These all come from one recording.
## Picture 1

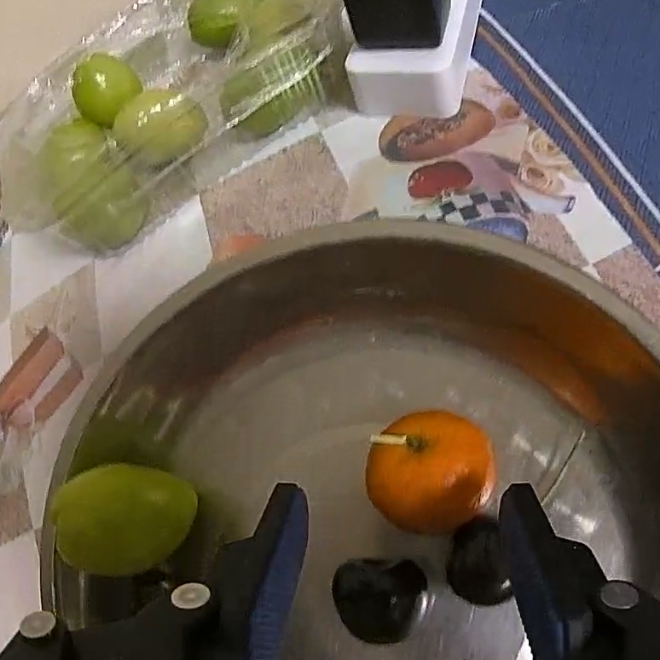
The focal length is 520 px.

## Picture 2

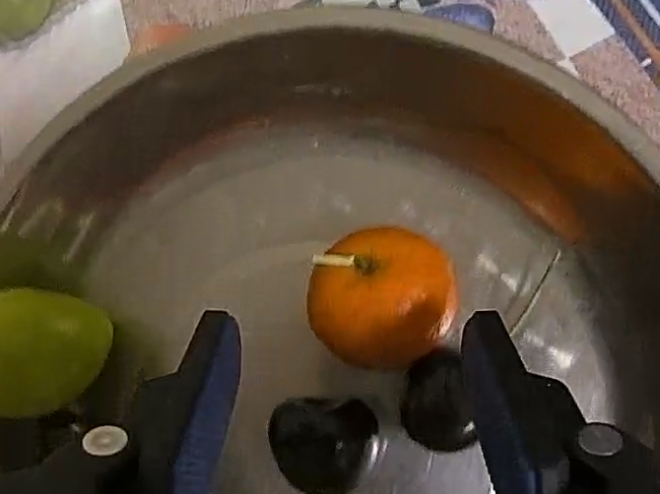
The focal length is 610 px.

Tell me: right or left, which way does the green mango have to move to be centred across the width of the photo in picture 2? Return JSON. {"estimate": "right"}
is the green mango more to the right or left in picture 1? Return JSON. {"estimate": "left"}
